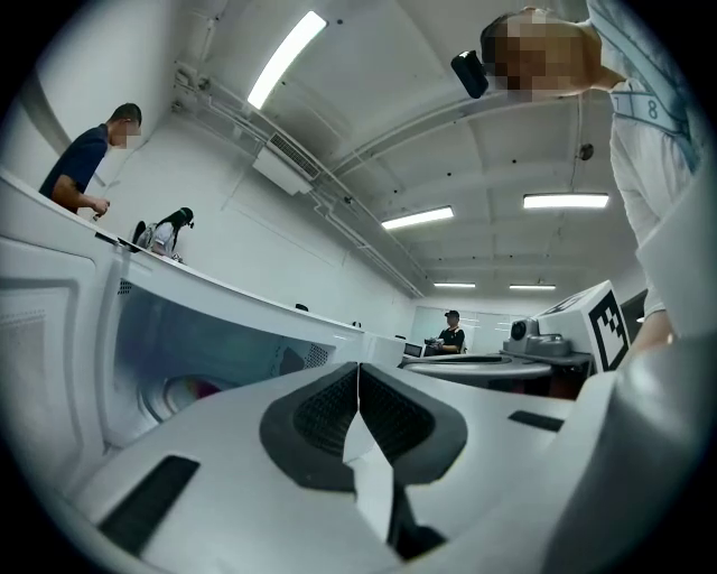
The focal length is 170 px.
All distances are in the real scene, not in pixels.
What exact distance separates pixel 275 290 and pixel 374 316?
282.3 centimetres

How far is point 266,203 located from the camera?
2537mm

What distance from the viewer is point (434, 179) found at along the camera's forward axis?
2518 mm

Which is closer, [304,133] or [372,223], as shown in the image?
[304,133]

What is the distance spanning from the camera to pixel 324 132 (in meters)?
1.969

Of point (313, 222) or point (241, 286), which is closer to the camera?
point (241, 286)

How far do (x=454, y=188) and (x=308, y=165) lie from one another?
2.430m

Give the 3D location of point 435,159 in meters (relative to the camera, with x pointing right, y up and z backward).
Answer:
(1.182, 1.932, -2.144)

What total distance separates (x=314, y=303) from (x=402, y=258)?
3.190m

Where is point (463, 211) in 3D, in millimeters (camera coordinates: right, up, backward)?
(2110, 1477, -2955)

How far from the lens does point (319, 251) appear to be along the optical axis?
3411mm

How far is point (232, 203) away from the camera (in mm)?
2138

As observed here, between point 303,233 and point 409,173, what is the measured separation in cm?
223.3

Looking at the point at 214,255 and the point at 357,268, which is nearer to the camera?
the point at 214,255

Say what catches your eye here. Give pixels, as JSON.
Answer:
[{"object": "eggplant", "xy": [204, 388]}]

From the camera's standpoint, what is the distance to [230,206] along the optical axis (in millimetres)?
2122

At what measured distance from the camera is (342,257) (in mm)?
3845

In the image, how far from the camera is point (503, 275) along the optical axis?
4.404 metres
